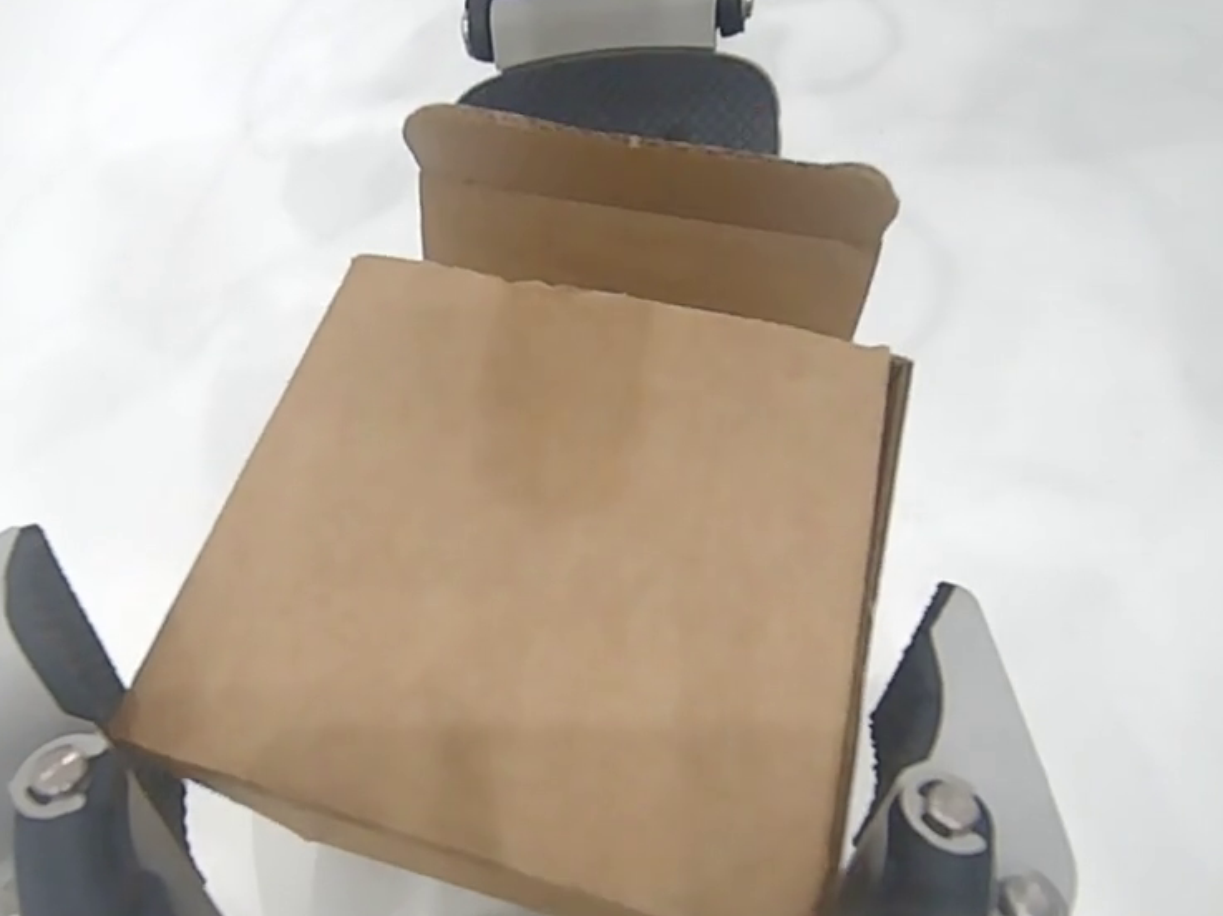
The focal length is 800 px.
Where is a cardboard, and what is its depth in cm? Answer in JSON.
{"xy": [523, 609], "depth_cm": 9.4}
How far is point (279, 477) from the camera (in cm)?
10.7
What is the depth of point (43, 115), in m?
0.299
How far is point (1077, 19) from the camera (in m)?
0.265
